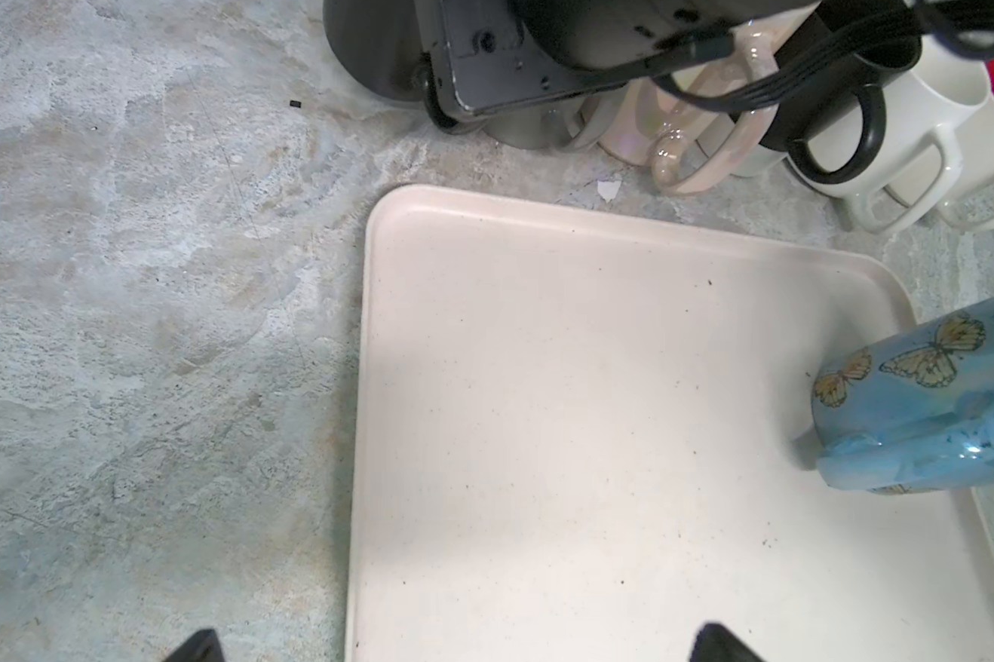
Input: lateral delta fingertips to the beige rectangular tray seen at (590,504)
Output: Right: 69 mm
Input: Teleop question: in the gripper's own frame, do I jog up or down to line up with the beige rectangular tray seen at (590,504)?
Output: Down
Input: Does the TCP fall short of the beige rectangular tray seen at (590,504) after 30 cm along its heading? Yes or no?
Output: No
